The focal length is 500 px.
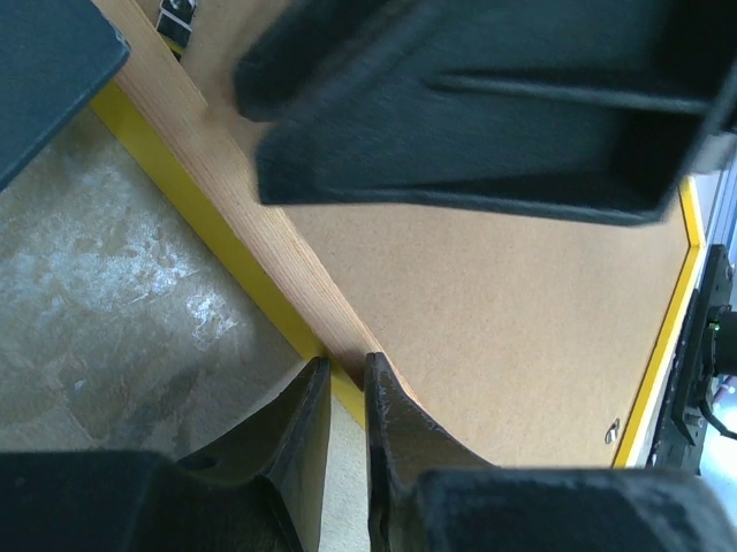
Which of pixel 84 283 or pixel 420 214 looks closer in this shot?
pixel 84 283

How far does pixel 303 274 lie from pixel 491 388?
0.12m

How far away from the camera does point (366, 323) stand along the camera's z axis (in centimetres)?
16.5

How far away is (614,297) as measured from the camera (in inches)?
11.83

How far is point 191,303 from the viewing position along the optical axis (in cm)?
13.0

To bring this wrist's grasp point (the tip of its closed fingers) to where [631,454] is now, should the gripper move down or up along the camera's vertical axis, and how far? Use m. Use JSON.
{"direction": "down", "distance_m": 0.091}

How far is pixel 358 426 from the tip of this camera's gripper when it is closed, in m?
0.04

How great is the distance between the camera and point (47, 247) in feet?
0.35

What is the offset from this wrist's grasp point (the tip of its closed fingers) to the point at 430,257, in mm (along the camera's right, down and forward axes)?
(29, -33, 34)

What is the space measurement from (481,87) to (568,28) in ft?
0.06

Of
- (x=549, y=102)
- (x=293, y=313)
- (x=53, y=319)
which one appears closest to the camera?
(x=549, y=102)

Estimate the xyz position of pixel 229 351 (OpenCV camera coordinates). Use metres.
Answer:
(-0.039, 0.021, 0.138)

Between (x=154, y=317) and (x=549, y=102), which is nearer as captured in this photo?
(x=549, y=102)

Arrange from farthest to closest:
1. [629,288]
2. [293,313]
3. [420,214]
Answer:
[629,288], [420,214], [293,313]

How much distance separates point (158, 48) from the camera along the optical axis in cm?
10.2

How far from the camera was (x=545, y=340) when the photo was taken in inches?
9.67

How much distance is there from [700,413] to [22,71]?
0.56 meters

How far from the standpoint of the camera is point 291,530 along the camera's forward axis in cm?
7.2

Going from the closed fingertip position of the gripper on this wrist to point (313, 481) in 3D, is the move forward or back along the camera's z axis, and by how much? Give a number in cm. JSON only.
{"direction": "back", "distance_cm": 5.0}

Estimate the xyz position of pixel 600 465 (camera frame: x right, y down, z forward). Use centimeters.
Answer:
(1.6, 1.3, 3.3)

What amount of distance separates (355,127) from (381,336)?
9.7 centimetres

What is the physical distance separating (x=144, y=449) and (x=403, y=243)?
101 millimetres

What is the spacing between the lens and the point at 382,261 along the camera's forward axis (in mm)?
167

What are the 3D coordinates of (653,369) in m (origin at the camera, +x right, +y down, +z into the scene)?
(0.204, 0.067, 0.349)

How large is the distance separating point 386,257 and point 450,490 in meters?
0.14

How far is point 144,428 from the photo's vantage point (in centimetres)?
12.3

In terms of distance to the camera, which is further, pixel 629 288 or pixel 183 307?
pixel 629 288
